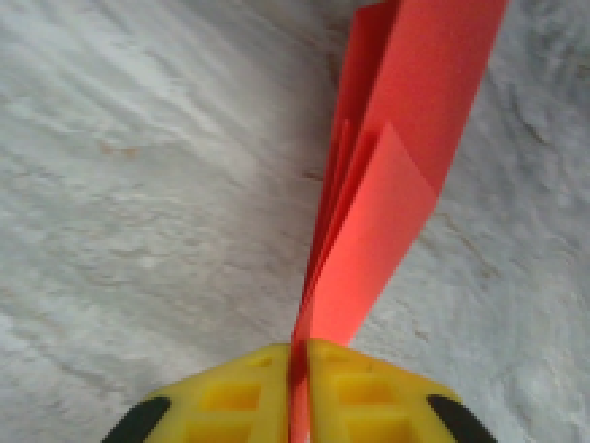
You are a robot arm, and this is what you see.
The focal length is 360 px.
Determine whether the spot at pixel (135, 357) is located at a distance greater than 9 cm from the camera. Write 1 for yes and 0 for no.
1
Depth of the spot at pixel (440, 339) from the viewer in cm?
Approximately 18.1 cm.
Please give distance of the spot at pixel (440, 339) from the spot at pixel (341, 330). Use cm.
Approximately 6.2 cm.
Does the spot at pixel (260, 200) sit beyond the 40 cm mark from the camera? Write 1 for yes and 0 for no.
0
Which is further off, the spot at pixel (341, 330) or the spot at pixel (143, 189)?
The spot at pixel (341, 330).
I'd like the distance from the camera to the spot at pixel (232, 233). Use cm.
Approximately 13.8 cm.
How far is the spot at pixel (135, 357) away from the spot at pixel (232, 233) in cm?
Approximately 5.7 cm.
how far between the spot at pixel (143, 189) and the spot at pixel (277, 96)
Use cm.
Approximately 6.1 cm.
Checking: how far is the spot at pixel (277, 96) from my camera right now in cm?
Approximately 14.0 cm.
